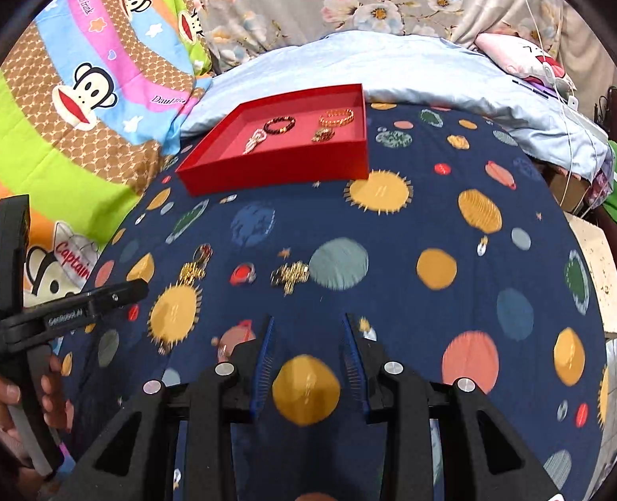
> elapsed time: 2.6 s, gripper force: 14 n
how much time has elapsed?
2.6 s have elapsed.
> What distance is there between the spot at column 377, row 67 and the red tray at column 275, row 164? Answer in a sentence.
Between the spot at column 377, row 67 and the red tray at column 275, row 164, the distance is 0.480 metres.
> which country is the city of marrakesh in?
marrakesh is in morocco.
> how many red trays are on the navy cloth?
there is one red tray.
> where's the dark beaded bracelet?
in the red tray
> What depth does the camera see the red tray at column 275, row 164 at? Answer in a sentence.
The red tray at column 275, row 164 lies at roughly 0.255 metres from the camera.
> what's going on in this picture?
black gripper jaws reach over a navy cloth with colorful planet-like spots, where some small jewelry pieces lie near a red tray holding more jewelry, with bright cartoon fabric off to the left.
